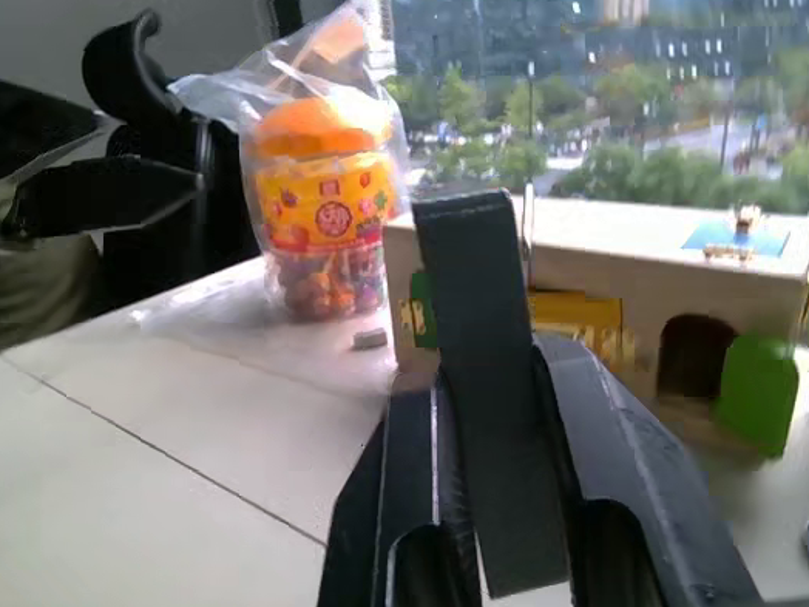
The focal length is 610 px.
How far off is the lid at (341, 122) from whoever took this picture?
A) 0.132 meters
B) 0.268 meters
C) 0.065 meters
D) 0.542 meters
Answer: D) 0.542 meters
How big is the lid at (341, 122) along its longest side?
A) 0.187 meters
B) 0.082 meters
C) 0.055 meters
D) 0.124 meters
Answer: D) 0.124 meters
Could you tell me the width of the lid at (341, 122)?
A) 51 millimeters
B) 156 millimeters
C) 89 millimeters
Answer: A) 51 millimeters
